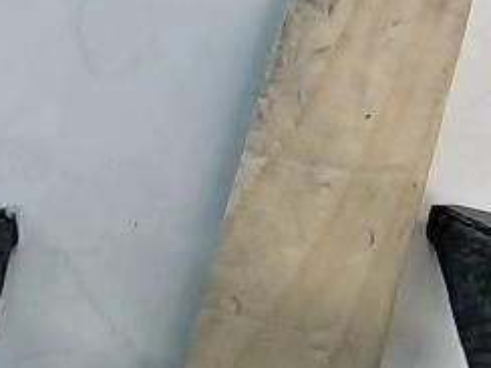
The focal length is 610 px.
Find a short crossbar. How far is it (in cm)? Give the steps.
Position in the image: (365, 105)
Edge pixels: (234, 181), (415, 228)
Span in the image = sqrt((415 - 234)**2 + (228 - 181)**2) = 187 px
True span ~ 2.8 cm
Distance from the camera = focal length * true span / span in the image = 610 * 2.8 / 187 = 9.1 cm
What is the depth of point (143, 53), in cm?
10.8
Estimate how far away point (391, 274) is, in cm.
8.9
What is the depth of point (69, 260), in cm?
10.3
